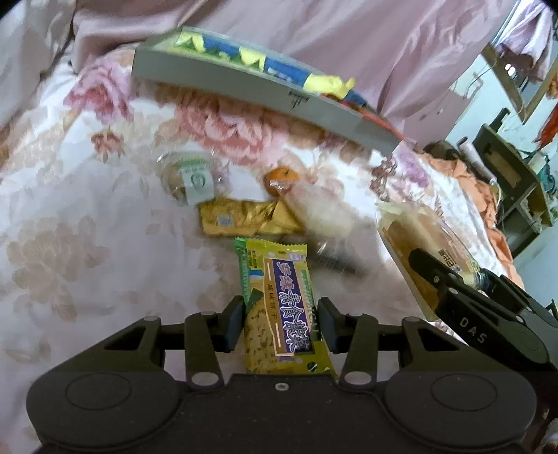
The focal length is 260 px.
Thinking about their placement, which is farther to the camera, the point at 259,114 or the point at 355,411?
the point at 259,114

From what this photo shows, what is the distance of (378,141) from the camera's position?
1.021 feet

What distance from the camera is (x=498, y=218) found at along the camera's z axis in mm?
725

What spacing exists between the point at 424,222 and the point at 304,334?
0.500 ft

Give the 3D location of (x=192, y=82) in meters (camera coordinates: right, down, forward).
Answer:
(-0.091, -0.161, 0.219)

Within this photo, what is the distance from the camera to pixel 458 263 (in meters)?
0.173

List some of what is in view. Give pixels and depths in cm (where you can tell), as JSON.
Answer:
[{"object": "grey tray", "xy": [244, 87], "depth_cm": 23.4}, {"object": "green label", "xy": [188, 178], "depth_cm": 20.9}, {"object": "gold packet", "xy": [241, 220], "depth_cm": 22.7}, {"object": "yellow-green biscuit packet", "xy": [279, 300], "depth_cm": 13.6}, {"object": "clear-wrapped pale cake", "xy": [321, 213]}]

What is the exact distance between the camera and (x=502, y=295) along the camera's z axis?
16.4 cm

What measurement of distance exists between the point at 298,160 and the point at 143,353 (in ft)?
1.028

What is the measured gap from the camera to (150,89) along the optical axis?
0.240 meters

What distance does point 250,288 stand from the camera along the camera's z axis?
140mm

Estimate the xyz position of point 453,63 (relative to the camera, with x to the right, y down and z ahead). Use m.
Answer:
(0.509, -0.525, 0.509)

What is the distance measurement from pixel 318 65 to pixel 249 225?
51.7cm

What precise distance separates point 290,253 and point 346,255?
0.135m

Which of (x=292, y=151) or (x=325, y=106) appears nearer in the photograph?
(x=325, y=106)

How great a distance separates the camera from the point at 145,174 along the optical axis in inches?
8.69

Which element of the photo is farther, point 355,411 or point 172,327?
point 172,327

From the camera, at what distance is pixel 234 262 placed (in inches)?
8.32
